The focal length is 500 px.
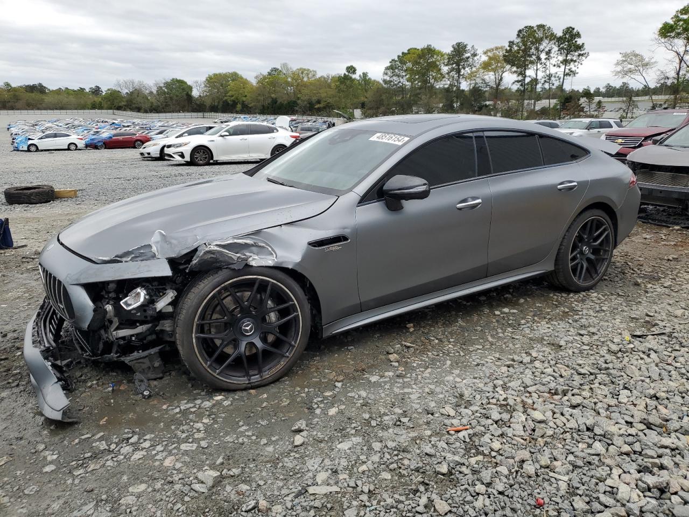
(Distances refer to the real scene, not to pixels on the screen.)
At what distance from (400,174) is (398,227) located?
1.23ft

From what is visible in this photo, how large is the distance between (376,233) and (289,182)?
855mm

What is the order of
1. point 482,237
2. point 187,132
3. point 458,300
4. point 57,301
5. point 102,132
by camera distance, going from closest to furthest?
point 57,301, point 482,237, point 458,300, point 187,132, point 102,132

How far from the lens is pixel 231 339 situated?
296cm

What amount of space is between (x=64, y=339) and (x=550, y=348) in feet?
11.3

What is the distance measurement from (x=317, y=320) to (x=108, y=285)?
126 centimetres

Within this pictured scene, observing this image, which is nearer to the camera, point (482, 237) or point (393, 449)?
point (393, 449)

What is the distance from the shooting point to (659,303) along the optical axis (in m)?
4.41

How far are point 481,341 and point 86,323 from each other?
264 centimetres

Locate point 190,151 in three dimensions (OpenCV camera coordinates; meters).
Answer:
(-5.30, -3.69, 17.19)

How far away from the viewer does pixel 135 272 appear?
109 inches

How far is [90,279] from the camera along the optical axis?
2746mm

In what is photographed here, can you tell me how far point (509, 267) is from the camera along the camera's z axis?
4.07m

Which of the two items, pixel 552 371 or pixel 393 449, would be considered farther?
pixel 552 371

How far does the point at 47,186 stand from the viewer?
34.9 ft

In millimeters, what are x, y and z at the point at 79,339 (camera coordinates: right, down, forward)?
(-1581, 480, 2980)

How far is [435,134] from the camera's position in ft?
12.1

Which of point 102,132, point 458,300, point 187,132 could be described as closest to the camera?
point 458,300

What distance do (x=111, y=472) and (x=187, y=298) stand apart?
94 cm

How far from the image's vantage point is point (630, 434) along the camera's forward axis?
265 cm

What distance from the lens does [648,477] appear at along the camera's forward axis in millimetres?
2346

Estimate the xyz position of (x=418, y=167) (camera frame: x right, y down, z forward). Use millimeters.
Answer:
(523, -640, 3529)

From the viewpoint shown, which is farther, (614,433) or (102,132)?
(102,132)
